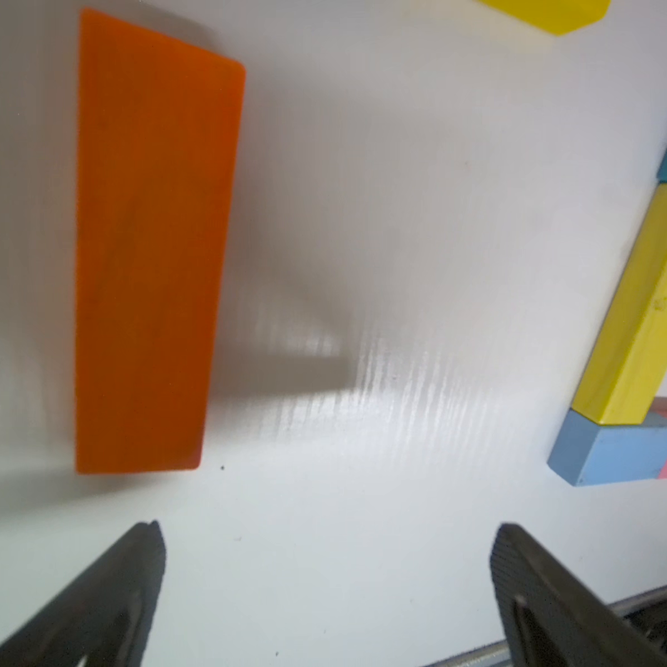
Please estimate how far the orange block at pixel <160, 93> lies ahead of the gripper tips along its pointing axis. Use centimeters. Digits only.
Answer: 2.1
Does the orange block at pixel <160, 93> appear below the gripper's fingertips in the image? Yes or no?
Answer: No.
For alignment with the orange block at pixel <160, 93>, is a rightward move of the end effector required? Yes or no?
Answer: No.
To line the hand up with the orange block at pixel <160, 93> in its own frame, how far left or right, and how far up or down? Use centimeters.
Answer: left: 3.2, up: 9.4
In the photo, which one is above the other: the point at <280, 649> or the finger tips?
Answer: The finger tips.
